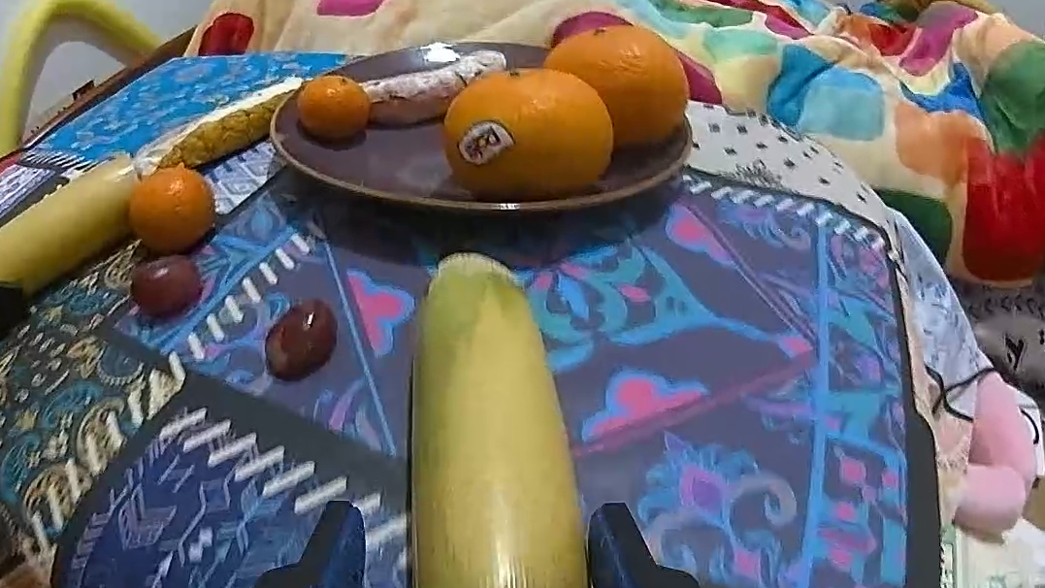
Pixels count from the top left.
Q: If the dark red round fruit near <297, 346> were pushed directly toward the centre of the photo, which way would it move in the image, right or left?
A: right
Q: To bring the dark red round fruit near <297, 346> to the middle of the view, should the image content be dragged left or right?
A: right
